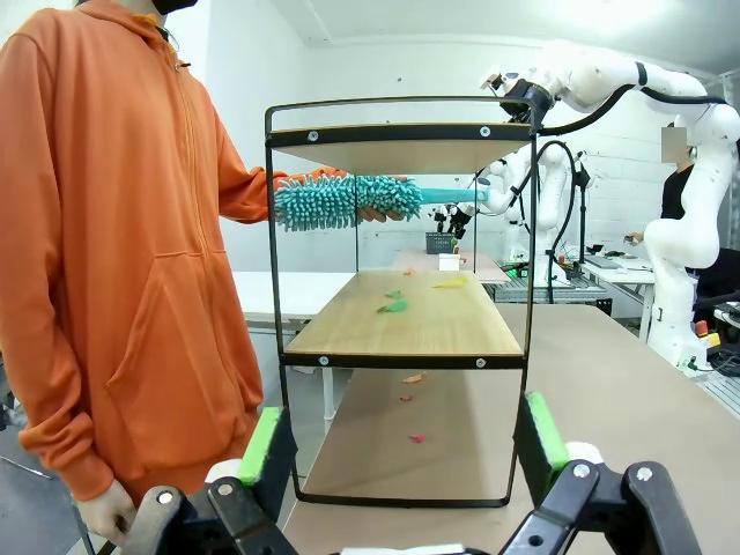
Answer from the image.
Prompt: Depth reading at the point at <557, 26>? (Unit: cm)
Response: 273.3 cm

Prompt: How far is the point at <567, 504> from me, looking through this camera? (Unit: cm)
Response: 8.2 cm

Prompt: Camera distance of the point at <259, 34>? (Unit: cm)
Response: 224.8 cm

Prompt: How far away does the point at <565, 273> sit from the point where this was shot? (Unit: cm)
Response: 211.9 cm

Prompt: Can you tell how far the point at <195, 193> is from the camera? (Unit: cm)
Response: 52.5 cm

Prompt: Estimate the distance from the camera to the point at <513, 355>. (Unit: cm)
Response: 31.7 cm

